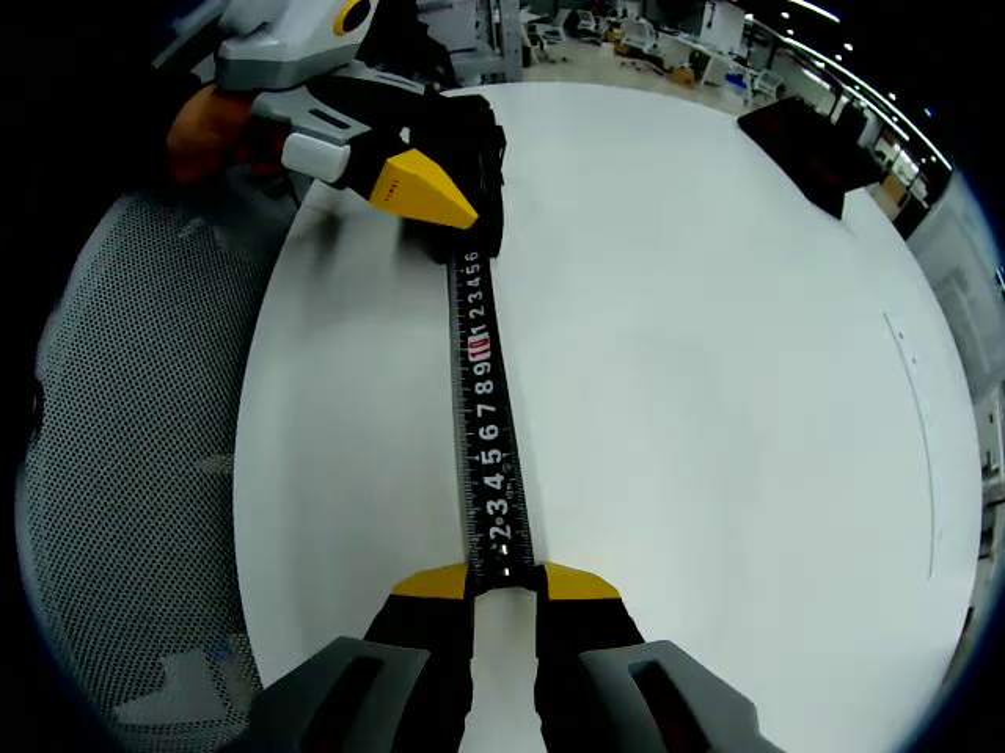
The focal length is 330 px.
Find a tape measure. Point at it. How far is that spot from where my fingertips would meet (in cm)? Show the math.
Where the fingertips would meet: pixel (516, 551), depth ≈ 12.5 cm
Tape measure: pixel (500, 549), depth ≈ 10.8 cm
Forward = object depth - fingertip depth = 10.8 - 12.5 = -1.7 cm
Right of the fingertips ≈ -0.6 cm
Down from the fingertips ≈ -0.9 cm
Total distance = √(forward² + right² + down²) = √((-1.7)² + (-0.6)² + (-0.9)²) = 2.0 cm
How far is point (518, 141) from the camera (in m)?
0.22
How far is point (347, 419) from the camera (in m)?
0.15
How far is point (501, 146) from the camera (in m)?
0.15
